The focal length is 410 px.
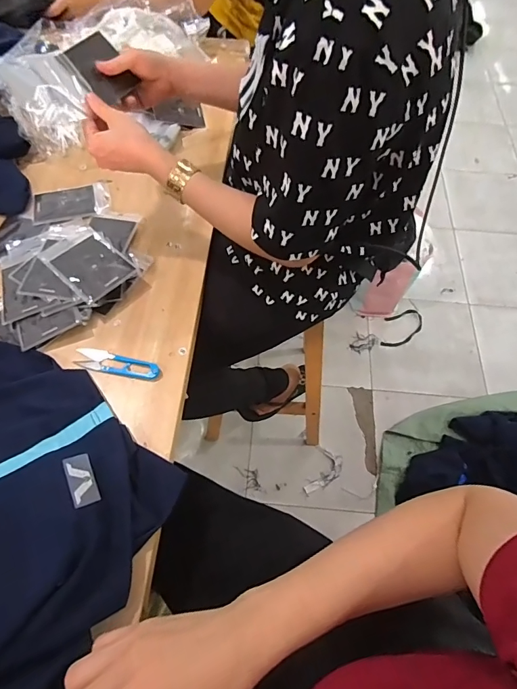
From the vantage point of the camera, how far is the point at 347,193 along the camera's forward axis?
41.6 centimetres

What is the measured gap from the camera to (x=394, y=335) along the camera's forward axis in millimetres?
1509

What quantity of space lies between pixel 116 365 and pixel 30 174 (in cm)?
43.9

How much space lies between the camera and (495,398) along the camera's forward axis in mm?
1338

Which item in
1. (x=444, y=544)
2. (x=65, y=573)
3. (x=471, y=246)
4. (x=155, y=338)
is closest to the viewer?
(x=444, y=544)

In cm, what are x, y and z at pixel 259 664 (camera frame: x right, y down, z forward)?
(0.1, 20.1, 25.6)

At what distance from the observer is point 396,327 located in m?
1.53

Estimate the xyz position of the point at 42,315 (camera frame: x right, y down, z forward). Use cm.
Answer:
(-30.3, -4.1, 57.1)

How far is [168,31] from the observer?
0.92 m

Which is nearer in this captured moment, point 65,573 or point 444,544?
point 444,544

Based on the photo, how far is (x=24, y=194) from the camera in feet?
2.27

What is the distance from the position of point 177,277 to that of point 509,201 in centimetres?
183.2

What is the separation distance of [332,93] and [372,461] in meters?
1.14

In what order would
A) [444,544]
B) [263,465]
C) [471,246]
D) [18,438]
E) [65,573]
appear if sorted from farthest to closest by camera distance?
[471,246]
[263,465]
[18,438]
[65,573]
[444,544]

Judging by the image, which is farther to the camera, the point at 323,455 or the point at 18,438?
the point at 323,455

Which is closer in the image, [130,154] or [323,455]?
[130,154]

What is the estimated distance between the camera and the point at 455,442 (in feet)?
4.16

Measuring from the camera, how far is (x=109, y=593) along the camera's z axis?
0.40 meters

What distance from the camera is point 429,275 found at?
1.61 meters

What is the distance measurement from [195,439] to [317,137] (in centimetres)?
103.7

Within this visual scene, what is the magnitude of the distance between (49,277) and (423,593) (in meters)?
0.58

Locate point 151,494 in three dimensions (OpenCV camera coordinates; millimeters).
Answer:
(-122, 172, 467)

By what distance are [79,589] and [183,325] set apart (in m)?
0.34
